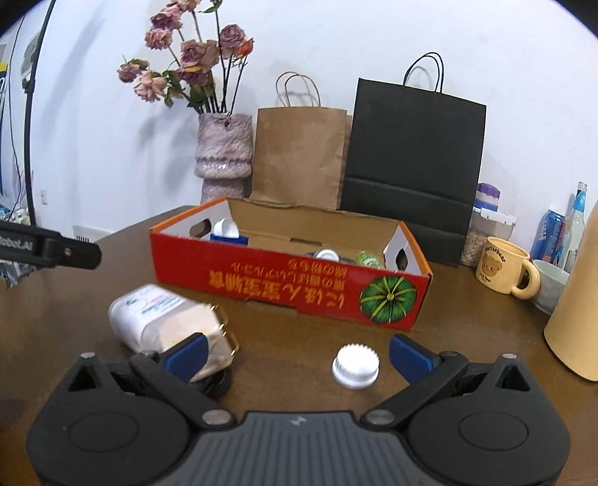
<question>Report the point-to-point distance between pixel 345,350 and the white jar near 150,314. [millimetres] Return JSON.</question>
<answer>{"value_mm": 171}</answer>
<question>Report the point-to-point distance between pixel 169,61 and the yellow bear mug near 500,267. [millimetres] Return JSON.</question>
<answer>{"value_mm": 983}</answer>
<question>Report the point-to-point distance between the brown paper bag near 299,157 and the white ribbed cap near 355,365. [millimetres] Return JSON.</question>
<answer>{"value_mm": 461}</answer>
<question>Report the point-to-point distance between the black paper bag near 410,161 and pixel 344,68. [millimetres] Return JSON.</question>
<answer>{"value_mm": 279}</answer>
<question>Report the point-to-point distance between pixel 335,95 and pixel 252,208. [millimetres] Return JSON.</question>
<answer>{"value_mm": 328}</answer>
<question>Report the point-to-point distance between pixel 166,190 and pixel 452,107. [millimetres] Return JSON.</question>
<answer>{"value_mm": 784}</answer>
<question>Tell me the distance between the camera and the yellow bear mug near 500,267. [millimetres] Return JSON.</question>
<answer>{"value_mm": 393}</answer>
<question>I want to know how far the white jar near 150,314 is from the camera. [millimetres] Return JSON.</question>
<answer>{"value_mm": 205}</answer>
